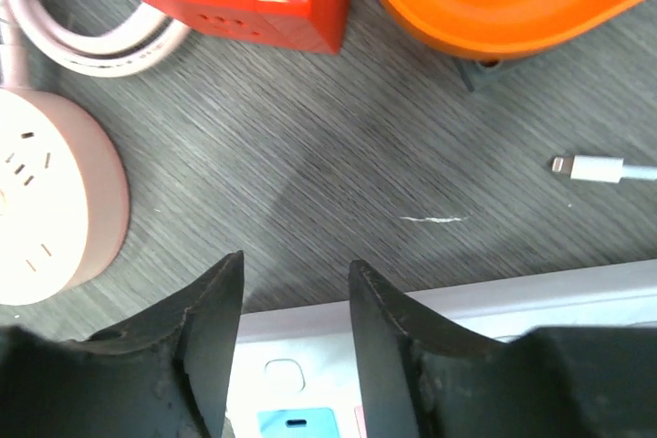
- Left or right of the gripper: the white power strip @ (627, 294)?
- right
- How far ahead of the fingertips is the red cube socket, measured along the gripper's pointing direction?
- 1.5 inches
